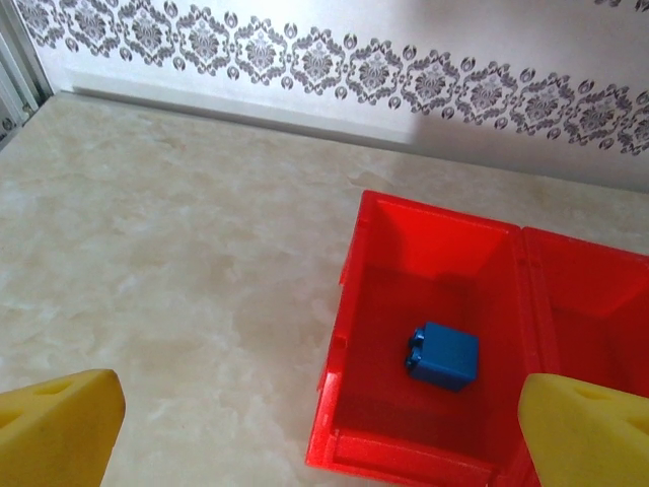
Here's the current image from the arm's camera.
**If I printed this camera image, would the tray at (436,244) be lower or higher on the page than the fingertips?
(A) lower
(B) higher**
B

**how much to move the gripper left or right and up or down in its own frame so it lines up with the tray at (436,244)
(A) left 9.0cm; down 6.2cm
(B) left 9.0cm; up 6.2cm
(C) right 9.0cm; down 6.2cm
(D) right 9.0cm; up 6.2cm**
C

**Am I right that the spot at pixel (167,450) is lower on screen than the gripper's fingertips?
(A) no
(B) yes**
B

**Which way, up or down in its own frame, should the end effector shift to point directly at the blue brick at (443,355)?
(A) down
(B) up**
A

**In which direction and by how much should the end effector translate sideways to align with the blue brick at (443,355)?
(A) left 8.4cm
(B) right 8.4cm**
B

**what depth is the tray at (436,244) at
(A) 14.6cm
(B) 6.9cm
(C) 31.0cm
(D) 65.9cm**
C

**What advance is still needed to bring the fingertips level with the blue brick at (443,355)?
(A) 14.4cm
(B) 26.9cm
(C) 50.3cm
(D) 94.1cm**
A

